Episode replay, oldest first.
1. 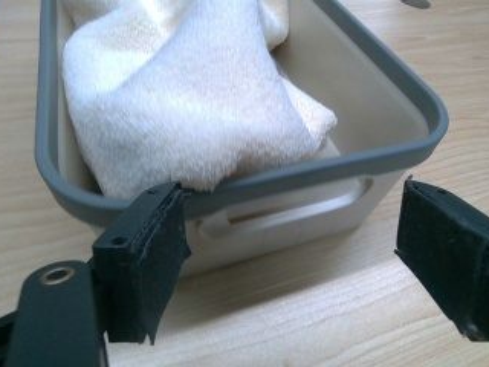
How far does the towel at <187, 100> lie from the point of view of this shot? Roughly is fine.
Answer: 13 cm or so.
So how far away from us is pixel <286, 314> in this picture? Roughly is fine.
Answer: Estimated at 19 cm.
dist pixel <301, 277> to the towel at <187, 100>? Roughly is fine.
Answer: It comes to 13 cm.
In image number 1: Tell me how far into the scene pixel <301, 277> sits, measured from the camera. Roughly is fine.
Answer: Somewhere near 20 cm.
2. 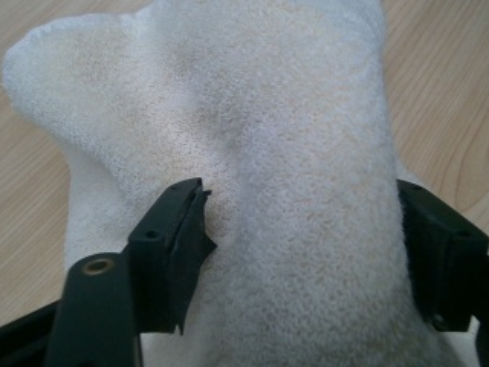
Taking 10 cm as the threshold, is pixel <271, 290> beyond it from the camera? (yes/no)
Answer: No
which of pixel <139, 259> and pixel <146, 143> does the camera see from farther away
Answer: Pixel <146, 143> is more distant.
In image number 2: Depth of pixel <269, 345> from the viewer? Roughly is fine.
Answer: About 8 cm from the camera.
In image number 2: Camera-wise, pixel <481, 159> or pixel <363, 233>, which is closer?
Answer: Pixel <363, 233> is in front.
